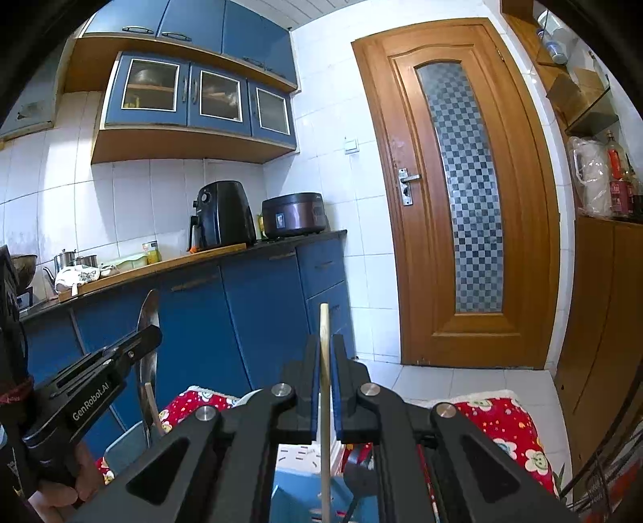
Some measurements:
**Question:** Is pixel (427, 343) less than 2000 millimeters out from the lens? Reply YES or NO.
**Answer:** YES

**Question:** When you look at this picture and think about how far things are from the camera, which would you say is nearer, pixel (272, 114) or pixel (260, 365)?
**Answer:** pixel (260, 365)

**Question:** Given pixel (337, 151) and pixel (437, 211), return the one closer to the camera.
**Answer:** pixel (437, 211)

